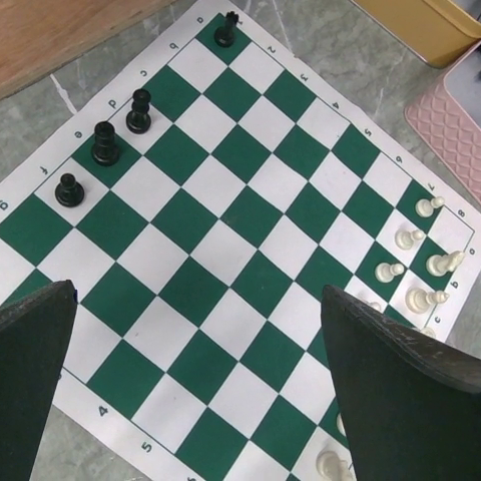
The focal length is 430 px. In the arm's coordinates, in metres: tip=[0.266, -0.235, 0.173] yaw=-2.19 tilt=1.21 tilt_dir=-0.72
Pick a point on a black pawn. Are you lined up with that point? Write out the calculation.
Black pawn: pixel (136, 117)
Going straight down, the gripper lands at: (146, 335)
Offset right in the picture ≈ -0.019 m
Offset up in the picture ≈ 0.154 m
Picture right, in the arm's axes = (cos(yaw), sin(yaw)) = (cos(-2.19), sin(-2.19)) = (-0.580, -0.814)
Picture up, in the arm's axes = (-sin(yaw), cos(yaw)) = (0.814, -0.580)
Move = offset right × picture right + offset up × picture up = -0.019 × (-0.580, -0.814) + 0.154 × (0.814, -0.580) = (0.136, -0.074) m
New position = tip + move = (0.266, -0.235) + (0.136, -0.074) = (0.402, -0.309) m
Length of the move = √(0.136² + (-0.074)²) = 0.155 m
Lined up (within 0.02 m)? 0.155 ≥ 0.02, so no
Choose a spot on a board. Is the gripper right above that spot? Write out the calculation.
Board: pixel (249, 205)
Going straight down, the gripper lands at: (146, 335)
Offset right in the picture ≈ 0.072 m
Offset up in the picture ≈ 0.100 m
Picture right, in the arm's axes = (cos(yaw), sin(yaw)) = (cos(-2.19), sin(-2.19)) = (-0.580, -0.814)
Picture up, in the arm's axes = (-sin(yaw), cos(yaw)) = (0.814, -0.580)
Move = offset right × picture right + offset up × picture up = 0.072 × (-0.580, -0.814) + 0.100 × (0.814, -0.580) = (0.040, -0.117) m
New position = tip + move = (0.266, -0.235) + (0.040, -0.117) = (0.306, -0.352) m
Length of the move = √(0.040² + (-0.117)²) = 0.124 m
Lined up (within 0.02 m)? 0.124 ≥ 0.02, so no
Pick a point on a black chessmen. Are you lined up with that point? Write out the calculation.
Black chessmen: pixel (104, 149)
Going straight down, the gripper lands at: (146, 335)
Offset right in the picture ≈ -0.039 m
Offset up in the picture ≈ 0.123 m
Picture right, in the arm's axes = (cos(yaw), sin(yaw)) = (cos(-2.19), sin(-2.19)) = (-0.580, -0.814)
Picture up, in the arm's axes = (-sin(yaw), cos(yaw)) = (0.814, -0.580)
Move = offset right × picture right + offset up × picture up = -0.039 × (-0.580, -0.814) + 0.123 × (0.814, -0.580) = (0.123, -0.040) m
New position = tip + move = (0.266, -0.235) + (0.123, -0.040) = (0.389, -0.275) m
Length of the move = √(0.123² + (-0.040)²) = 0.129 m
Lined up (within 0.02 m)? 0.129 ≥ 0.02, so no
